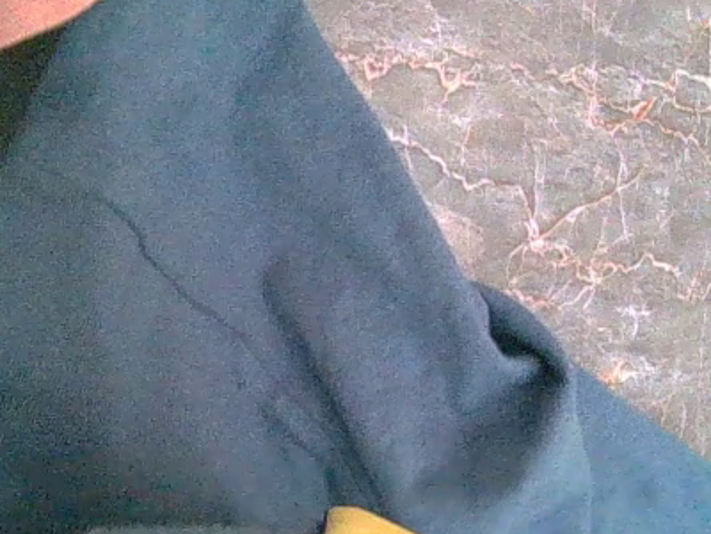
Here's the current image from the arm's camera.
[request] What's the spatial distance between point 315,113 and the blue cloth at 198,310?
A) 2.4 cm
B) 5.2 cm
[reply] B)
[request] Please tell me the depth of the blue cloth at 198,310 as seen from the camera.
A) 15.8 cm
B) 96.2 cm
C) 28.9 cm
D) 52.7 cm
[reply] A)
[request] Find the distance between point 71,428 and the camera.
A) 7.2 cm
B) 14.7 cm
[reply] B)
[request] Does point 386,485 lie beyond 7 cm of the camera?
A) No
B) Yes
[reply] B)
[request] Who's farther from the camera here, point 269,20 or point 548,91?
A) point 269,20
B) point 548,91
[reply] B)
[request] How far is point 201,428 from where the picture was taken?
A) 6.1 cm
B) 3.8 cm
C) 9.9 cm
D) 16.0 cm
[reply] D)
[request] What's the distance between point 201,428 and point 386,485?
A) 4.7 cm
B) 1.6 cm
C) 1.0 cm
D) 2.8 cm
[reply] A)
